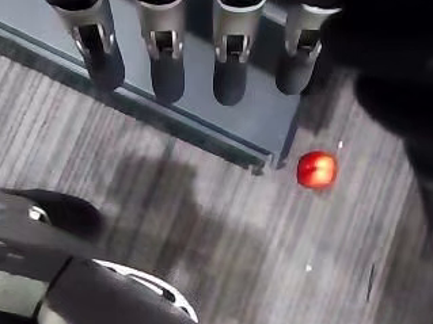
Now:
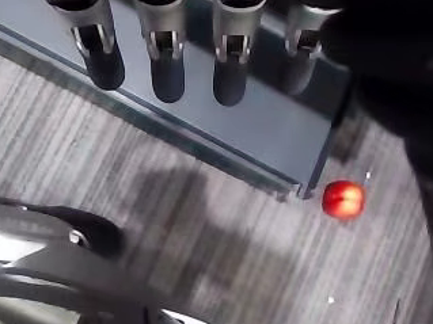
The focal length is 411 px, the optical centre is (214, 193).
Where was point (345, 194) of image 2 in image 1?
[318, 164]
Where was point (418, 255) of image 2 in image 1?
[391, 218]
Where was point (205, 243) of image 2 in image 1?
[183, 219]
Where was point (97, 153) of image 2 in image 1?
[69, 134]
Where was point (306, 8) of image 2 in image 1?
on the gripper
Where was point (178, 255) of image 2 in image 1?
[157, 232]
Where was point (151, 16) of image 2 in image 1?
on the gripper
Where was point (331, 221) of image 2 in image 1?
[306, 192]
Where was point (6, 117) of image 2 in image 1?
out of view
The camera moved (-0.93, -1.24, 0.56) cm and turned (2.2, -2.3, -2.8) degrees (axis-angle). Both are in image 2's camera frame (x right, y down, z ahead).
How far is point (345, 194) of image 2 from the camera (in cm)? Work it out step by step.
Same point in image 1: (318, 164)
Lens distortion: small
With the camera's turn undone = (318, 164) rotated by (-2.2, 2.3, 2.8) degrees = (336, 185)
Parallax in x = 336 - 345 = -9 px, too small to triangulate
Estimated depth ≈ 58.8 cm
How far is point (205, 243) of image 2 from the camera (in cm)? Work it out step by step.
Same point in image 1: (183, 219)
Lens distortion: small
With the camera's turn undone = (183, 219) rotated by (-2.2, 2.3, 2.8) degrees = (198, 234)
Parallax in y = 234 - 243 = -9 px, too small to triangulate
Estimated depth ≈ 59.2 cm
